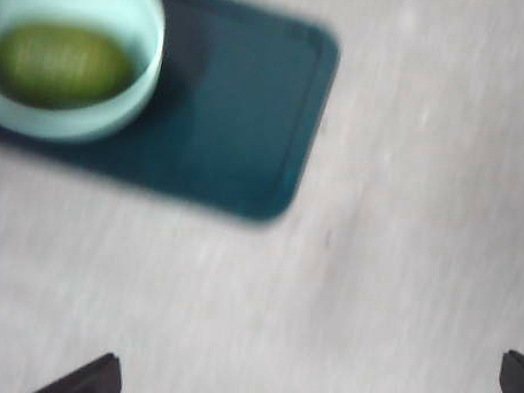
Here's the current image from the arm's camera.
**Tell me how far the end effector's fingertips are from the dark tray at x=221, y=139. I need it in cm. Return JSON.**
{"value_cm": 26.7}

**How far off is the teal bowl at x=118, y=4 from the hand's fingertips, in cm? Return JSON.**
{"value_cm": 30.5}

